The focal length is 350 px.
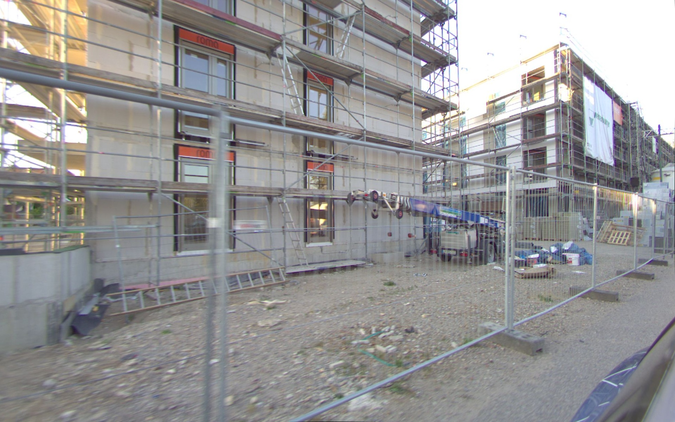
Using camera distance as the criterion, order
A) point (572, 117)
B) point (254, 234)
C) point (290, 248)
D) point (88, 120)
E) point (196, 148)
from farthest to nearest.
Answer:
point (572, 117)
point (290, 248)
point (254, 234)
point (196, 148)
point (88, 120)

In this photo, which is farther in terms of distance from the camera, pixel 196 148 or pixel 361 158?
pixel 361 158

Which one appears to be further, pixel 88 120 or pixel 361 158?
pixel 361 158

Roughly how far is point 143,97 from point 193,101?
0.21 m

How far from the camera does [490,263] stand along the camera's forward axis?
32.5 feet

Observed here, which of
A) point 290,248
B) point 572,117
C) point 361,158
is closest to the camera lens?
point 290,248

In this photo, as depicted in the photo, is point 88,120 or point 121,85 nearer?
point 121,85

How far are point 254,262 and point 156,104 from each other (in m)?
8.70

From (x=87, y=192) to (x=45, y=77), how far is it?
7477mm

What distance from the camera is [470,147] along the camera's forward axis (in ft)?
107

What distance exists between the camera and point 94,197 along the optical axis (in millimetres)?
7527

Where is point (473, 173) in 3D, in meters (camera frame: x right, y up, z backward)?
(12.96, 3.01, -32.24)

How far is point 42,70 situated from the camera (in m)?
1.31

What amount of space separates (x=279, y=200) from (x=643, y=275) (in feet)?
30.8

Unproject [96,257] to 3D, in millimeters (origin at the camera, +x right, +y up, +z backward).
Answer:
(-5125, -1064, -7555)

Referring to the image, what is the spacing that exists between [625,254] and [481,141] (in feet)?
66.3

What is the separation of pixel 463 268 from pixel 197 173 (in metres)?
7.96

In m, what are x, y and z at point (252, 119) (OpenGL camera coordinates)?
(-0.45, 0.48, -1.97)

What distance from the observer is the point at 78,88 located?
4.70 ft

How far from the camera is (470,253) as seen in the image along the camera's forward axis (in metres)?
10.7

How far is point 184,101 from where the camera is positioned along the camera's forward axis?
161cm

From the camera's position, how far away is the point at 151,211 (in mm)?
8213

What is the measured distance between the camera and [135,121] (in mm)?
8111
